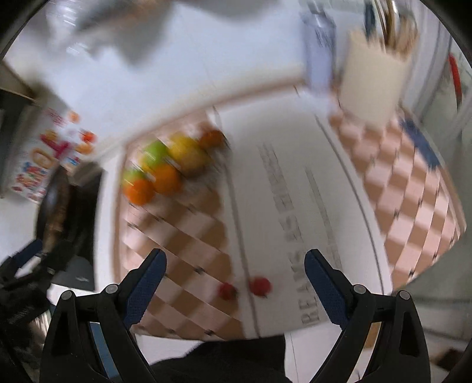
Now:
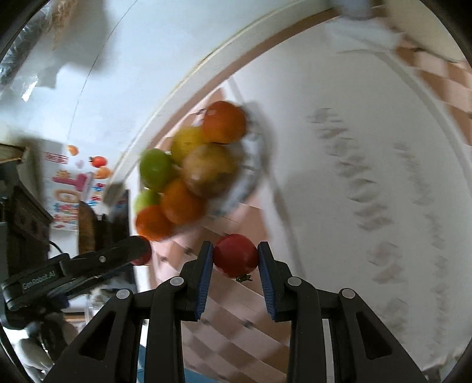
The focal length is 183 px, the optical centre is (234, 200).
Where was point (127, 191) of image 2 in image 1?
[102, 170]
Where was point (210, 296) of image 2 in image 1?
[170, 251]
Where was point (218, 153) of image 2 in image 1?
[204, 154]
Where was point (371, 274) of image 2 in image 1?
[281, 234]
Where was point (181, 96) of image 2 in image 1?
[177, 110]
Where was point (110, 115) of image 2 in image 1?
[120, 103]
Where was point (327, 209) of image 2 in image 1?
[257, 197]
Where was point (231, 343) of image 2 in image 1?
[183, 290]
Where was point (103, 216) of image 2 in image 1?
[77, 187]
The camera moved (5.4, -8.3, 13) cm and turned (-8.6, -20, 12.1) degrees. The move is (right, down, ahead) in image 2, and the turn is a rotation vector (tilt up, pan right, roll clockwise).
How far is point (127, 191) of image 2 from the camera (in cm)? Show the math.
Match in image 1: (102, 170)
Lens distortion: too large to triangulate
Depth by eye ≈ 49.9 cm
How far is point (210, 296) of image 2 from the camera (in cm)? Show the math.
Match in image 1: (170, 251)
Lens distortion: too large to triangulate
Depth by eye ≈ 24.4 cm
